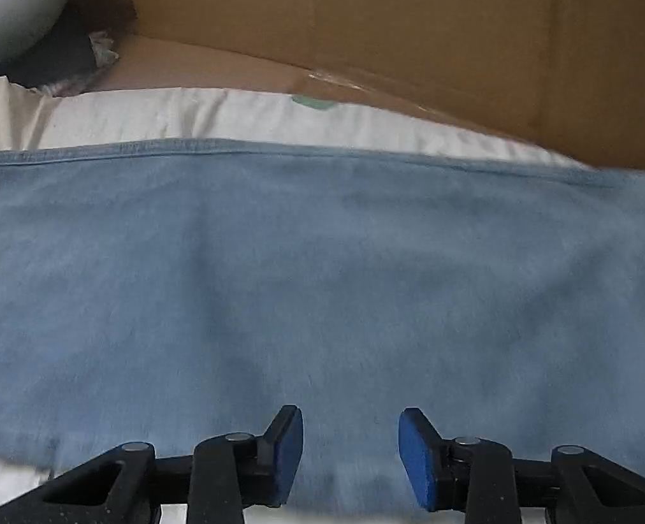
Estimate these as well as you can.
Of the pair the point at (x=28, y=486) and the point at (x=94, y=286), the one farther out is the point at (x=94, y=286).
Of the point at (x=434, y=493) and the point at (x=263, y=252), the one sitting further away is the point at (x=263, y=252).
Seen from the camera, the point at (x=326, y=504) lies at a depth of 7.7 inches.
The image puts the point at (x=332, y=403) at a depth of 8.7 inches.
